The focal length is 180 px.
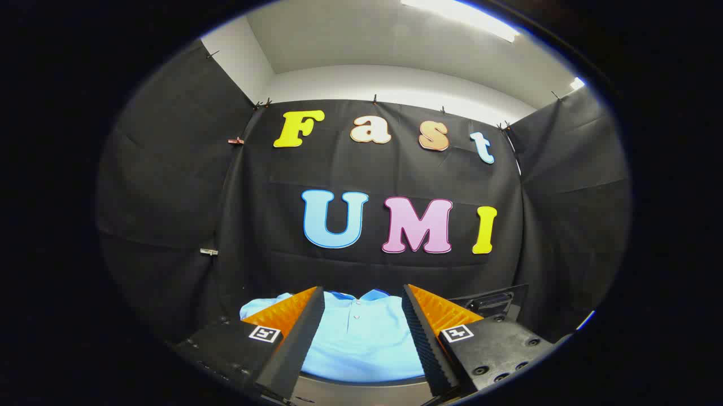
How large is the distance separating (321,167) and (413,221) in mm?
557

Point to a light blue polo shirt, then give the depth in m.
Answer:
(361,332), 0.223 m

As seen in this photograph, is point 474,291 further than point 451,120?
No

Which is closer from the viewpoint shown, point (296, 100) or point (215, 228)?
point (215, 228)

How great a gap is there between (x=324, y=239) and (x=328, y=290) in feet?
0.946

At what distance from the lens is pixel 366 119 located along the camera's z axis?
96.8cm

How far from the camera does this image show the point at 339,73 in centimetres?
98.6

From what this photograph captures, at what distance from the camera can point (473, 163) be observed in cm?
94.9

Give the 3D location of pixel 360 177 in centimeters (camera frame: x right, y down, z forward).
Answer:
(-2.4, -18.8, 90.9)

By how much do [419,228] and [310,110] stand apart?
1017 mm

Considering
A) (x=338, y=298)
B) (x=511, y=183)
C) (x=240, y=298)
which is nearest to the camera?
(x=338, y=298)

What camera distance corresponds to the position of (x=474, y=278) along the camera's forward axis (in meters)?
0.825

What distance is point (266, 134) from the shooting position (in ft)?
3.019

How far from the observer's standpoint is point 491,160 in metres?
0.956

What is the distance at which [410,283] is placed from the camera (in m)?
0.825

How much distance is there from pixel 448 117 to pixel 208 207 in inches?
62.13

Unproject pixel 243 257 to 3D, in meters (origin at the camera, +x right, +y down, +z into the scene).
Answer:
(-0.652, 0.288, 0.809)

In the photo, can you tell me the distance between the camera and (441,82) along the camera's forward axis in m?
0.986
